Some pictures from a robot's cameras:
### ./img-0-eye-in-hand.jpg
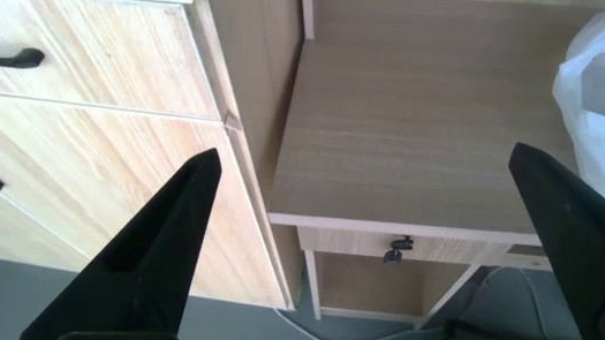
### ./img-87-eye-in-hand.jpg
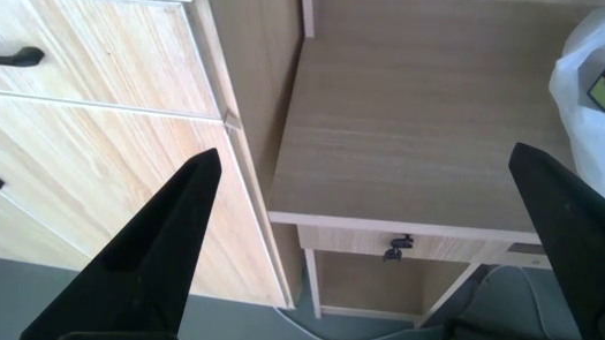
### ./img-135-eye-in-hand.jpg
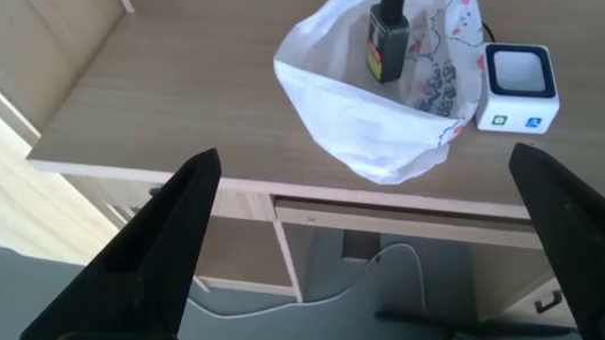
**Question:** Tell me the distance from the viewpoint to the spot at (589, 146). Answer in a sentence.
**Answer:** From the look of it, the spot at (589, 146) is 494 mm from the camera.

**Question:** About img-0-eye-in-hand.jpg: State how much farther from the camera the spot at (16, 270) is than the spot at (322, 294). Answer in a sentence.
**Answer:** The depth of the spot at (16, 270) minus the depth of the spot at (322, 294) comes out to 257 mm.

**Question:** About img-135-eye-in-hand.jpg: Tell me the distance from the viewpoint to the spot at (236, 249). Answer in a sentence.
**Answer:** Looking through the camera, the spot at (236, 249) is about 1075 mm away.

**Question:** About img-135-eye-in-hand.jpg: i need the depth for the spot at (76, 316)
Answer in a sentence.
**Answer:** Seen from the camera, the spot at (76, 316) lies at a depth of 75 mm.

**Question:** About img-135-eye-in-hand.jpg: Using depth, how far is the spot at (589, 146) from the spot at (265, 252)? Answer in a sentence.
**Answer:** The spot at (589, 146) and the spot at (265, 252) are 799 mm apart.

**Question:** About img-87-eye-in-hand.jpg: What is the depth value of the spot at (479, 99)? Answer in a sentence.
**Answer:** The depth of the spot at (479, 99) is 552 mm.

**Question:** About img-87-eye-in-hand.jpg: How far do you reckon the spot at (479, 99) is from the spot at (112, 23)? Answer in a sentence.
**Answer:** The straight-line distance between the spot at (479, 99) and the spot at (112, 23) is 477 mm.

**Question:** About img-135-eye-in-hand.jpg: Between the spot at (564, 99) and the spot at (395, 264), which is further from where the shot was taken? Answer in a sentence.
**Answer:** Of the spot at (395, 264) and the spot at (564, 99), the more distant from the viewpoint is the spot at (395, 264).

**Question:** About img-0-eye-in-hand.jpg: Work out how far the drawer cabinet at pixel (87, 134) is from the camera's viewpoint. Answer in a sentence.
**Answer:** Looking through the camera, the drawer cabinet at pixel (87, 134) is about 467 mm away.

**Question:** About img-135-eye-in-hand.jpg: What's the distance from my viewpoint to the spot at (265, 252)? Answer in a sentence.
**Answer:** The spot at (265, 252) sits 1066 mm from the camera.

